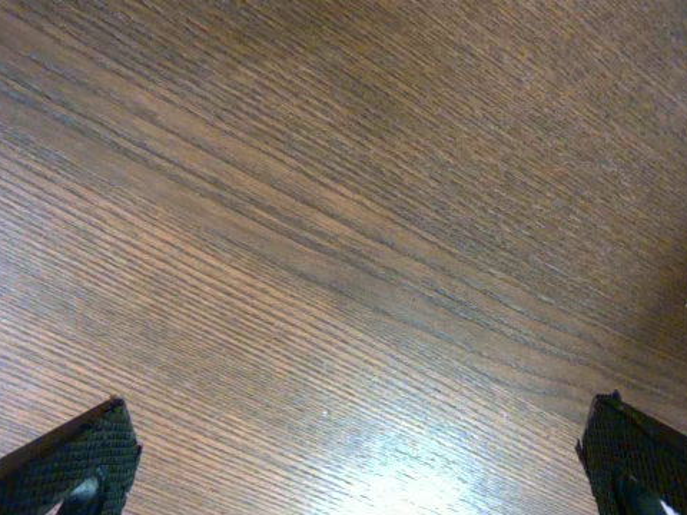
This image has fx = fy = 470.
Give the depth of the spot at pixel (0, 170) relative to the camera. Roughly 0.133m.
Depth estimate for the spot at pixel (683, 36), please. Roughly 0.150m.
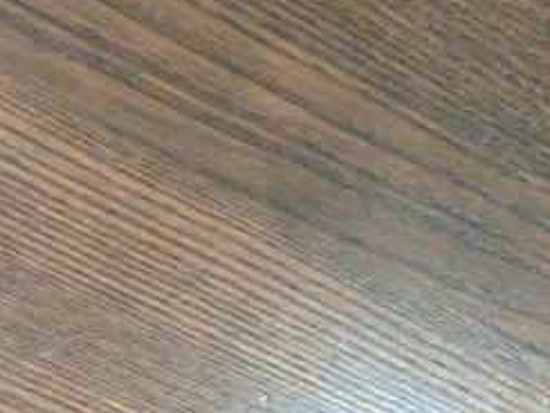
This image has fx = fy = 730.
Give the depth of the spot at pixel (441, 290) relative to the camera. Roughly 0.161m.
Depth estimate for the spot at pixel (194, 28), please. Roughly 0.141m.
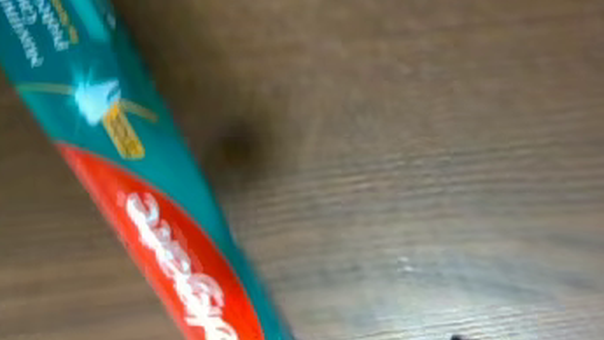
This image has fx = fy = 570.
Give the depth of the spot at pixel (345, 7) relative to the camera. Roughly 0.135m.
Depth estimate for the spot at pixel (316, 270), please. Roughly 0.143m.
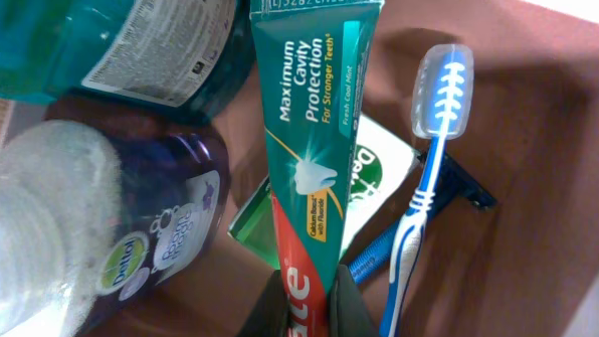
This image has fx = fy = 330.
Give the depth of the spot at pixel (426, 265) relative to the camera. Roughly 0.172m.
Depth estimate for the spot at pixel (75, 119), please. Roughly 0.108m.
